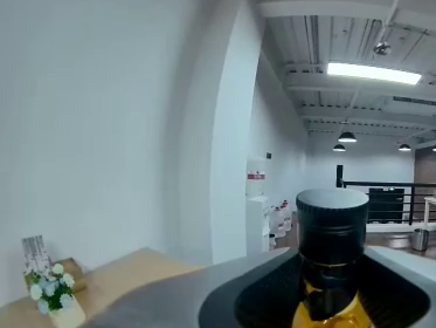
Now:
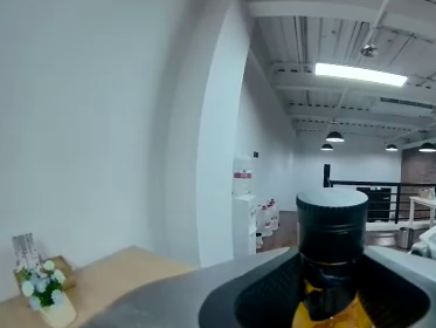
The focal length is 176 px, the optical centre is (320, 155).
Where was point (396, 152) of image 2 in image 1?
[410, 152]
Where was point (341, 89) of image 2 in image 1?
[354, 89]
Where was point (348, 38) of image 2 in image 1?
[360, 36]
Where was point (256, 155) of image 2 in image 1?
[269, 156]
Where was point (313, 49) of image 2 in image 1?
[325, 49]
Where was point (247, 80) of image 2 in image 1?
[259, 81]
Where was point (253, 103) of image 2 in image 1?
[265, 104]
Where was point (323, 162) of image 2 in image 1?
[335, 163]
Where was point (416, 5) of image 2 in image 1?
[428, 1]
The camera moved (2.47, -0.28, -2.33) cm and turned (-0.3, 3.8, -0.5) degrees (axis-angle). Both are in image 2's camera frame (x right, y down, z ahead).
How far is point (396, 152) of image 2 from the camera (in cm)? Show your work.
Same point in image 1: (410, 152)
Lens distortion: too large to triangulate
Depth by eye ≈ 472.9 cm
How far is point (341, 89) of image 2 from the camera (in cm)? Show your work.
Same point in image 1: (354, 89)
Lens distortion: small
Corrected for the turn = (354, 89) rotated by (0.3, -3.8, 0.5) degrees = (343, 89)
Parallax in x = 343 − 341 = 2 px, too small to triangulate
Depth by eye ≈ 305.2 cm
